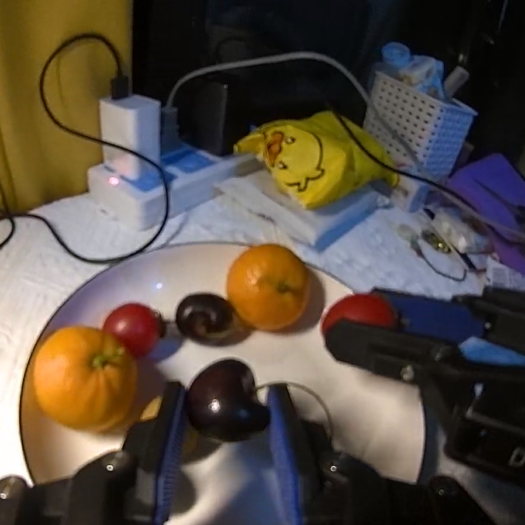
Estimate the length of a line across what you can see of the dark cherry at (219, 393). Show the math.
Actual size ≈ 2.6 cm
Edges: (208, 366), (239, 441)
Size in pixels = √((239 - 208)² + (441 - 366)²) = 81 px
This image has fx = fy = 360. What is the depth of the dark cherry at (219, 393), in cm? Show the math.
Depth = focal length × actual size / size in pixels = 360 × 2.6 / 81 = 11.6 cm
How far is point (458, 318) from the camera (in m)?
0.133
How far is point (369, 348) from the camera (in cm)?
12.5
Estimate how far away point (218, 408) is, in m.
0.107
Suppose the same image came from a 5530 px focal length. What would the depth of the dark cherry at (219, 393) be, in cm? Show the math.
Depth = focal length × actual size / size in pixels = 5530 × 2.6 / 81 = 177.5 cm
